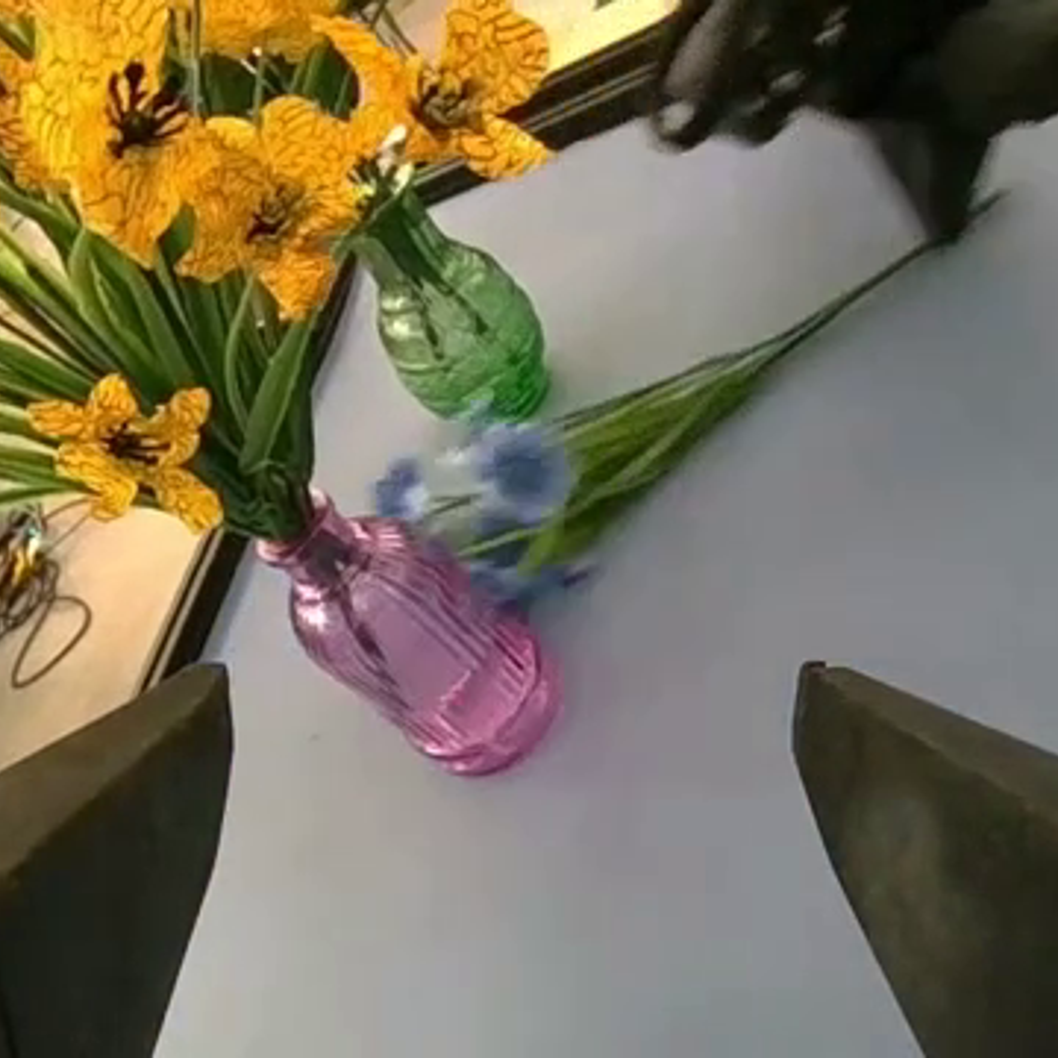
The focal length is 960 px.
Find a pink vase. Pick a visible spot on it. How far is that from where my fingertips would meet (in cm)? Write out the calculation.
Where the fingertips would meet: at (519, 704), depth ≈ 11.0 cm
Pink vase: at (424, 630), depth ≈ 32.8 cm
Ahead = object depth - fingertip depth = 32.8 - 11.0 = 21.8 cm
Right of the fingertips ≈ -1.2 cm
Down from the fingertips ≈ 1.3 cm
Straight-line distance = sqrt(ahead^2 + right^2 + down^2) = sqrt(21.8^2 + (-1.2)^2 + 1.3^2) = 21.9 cm
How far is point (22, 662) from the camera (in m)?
2.54
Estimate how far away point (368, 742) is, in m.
0.42
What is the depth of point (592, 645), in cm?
37.7
